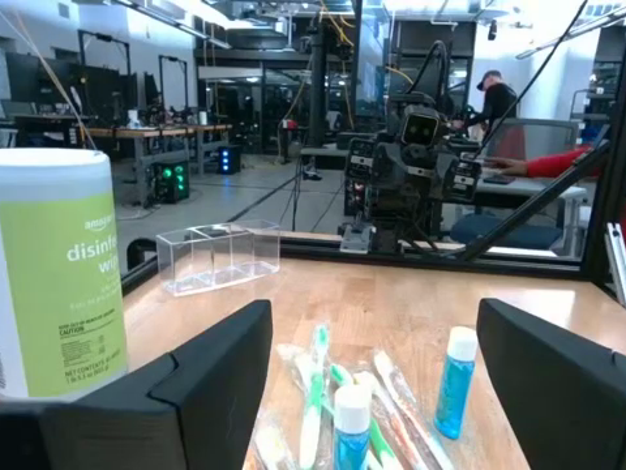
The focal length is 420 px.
How far into the scene is the spot at (x=391, y=183), counting from the camera, in inches? Answer in a sentence.
Answer:
The depth at the spot at (x=391, y=183) is 21.7 inches.
The spot at (x=271, y=65) to the spot at (x=211, y=95), how far, in inches? Answer in a sentence.
Answer:
The Euclidean distance from the spot at (x=271, y=65) to the spot at (x=211, y=95) measures 34.8 inches.
Compare the depth of the spot at (x=578, y=48) and the spot at (x=211, y=95). Which is farther? Answer in a sentence.
Answer:
Of the two, the spot at (x=578, y=48) and the spot at (x=211, y=95), the farther is the spot at (x=211, y=95).
Who's closer to the camera, the spot at (x=31, y=351) or the spot at (x=271, y=65)? Answer in a sentence.
Answer:
Of the spot at (x=31, y=351) and the spot at (x=271, y=65), the shallower in depth is the spot at (x=31, y=351).
What's the as-the-crow-flies distance from the spot at (x=609, y=315) to the spot at (x=251, y=346), in inches? Answer in a sentence.
Answer:
The vector from the spot at (x=609, y=315) to the spot at (x=251, y=346) has a length of 25.6 inches.
